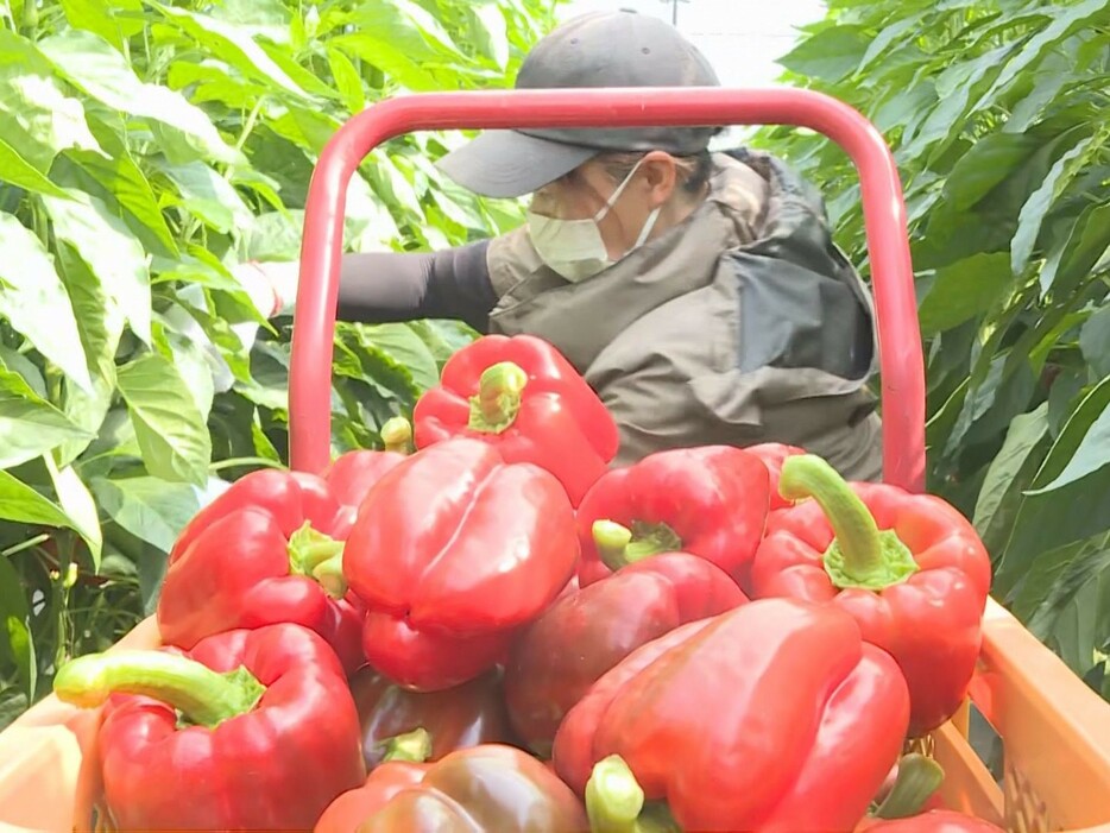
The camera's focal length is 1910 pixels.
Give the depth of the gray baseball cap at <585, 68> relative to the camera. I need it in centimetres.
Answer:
169.9 cm
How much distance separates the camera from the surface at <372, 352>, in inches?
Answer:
75.2 in
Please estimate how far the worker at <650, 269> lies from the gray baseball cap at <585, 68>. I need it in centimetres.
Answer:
18.8 cm
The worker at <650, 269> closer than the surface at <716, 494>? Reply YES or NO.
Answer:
NO
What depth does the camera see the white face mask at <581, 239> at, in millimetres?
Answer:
1743 mm
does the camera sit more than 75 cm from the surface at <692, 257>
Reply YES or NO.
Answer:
YES
